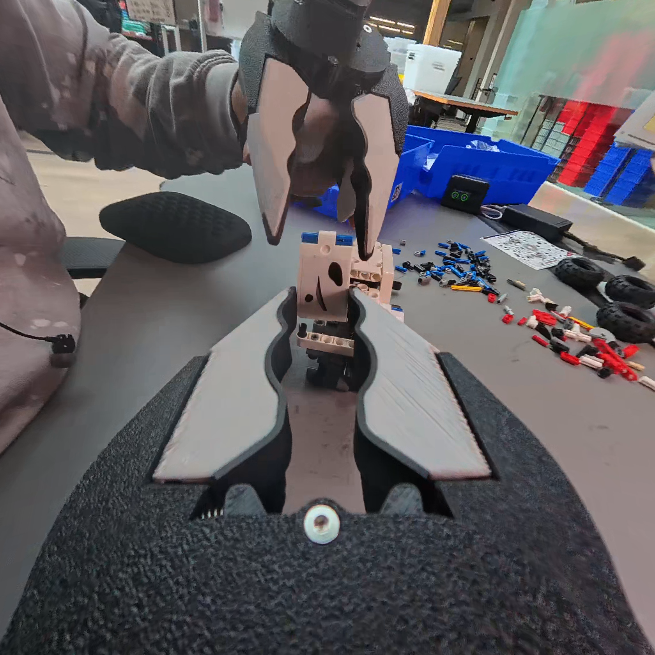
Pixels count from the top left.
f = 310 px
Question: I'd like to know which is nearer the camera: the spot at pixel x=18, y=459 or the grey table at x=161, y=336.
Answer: the spot at pixel x=18, y=459

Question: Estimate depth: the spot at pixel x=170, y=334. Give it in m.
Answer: 0.266 m

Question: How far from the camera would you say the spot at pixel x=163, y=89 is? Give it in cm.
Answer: 29.1 cm

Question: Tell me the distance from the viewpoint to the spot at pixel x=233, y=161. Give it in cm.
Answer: 31.9 cm

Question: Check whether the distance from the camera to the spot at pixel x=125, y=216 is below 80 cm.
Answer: yes

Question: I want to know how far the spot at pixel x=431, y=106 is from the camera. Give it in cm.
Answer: 319.5 cm

